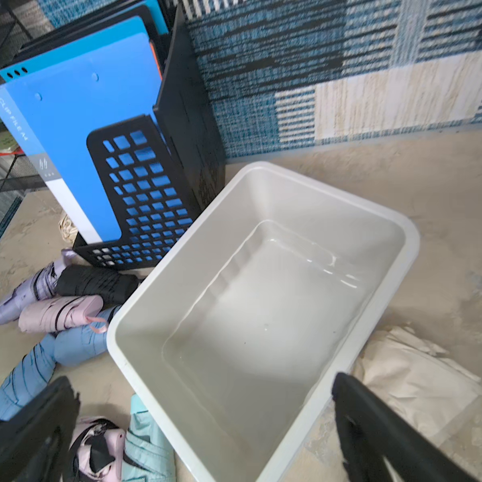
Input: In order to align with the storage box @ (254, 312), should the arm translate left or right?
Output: Right.
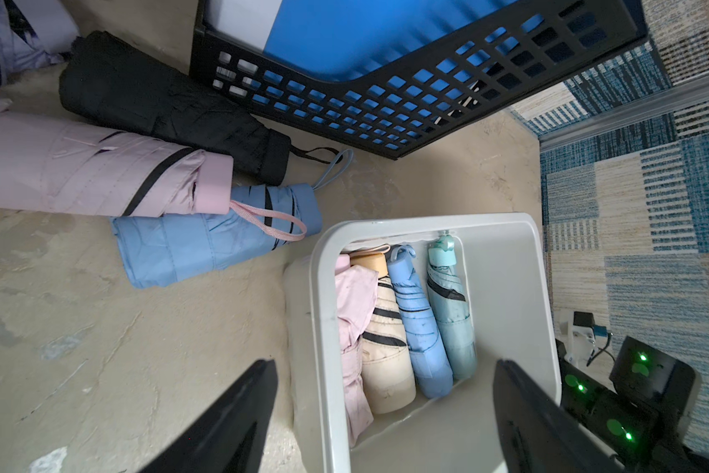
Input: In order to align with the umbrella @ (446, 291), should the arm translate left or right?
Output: Right.
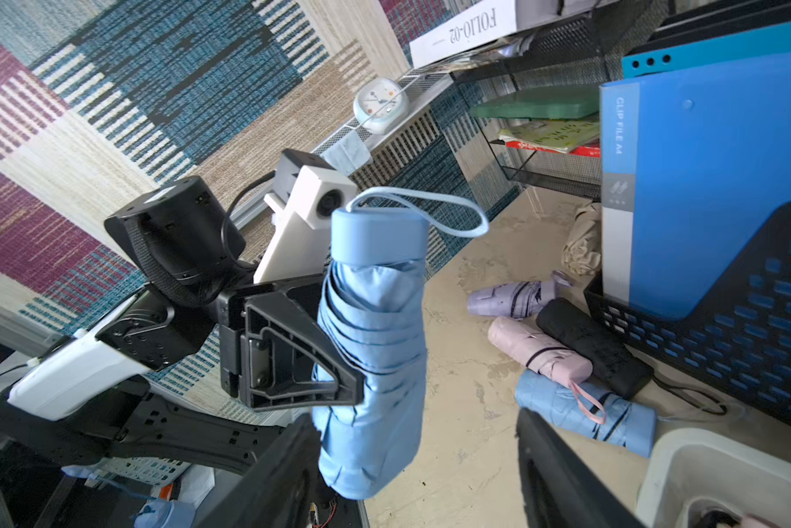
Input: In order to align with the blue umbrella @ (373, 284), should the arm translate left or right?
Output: Left.
